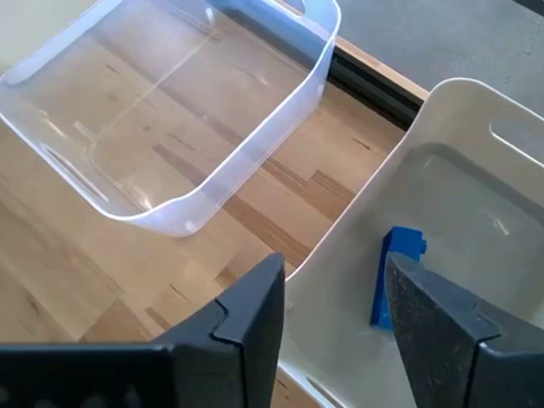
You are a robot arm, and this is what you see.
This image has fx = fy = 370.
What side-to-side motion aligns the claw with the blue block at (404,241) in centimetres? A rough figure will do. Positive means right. 5
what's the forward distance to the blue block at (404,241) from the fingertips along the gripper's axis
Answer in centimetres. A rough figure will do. 12
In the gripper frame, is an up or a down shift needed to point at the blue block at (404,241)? down
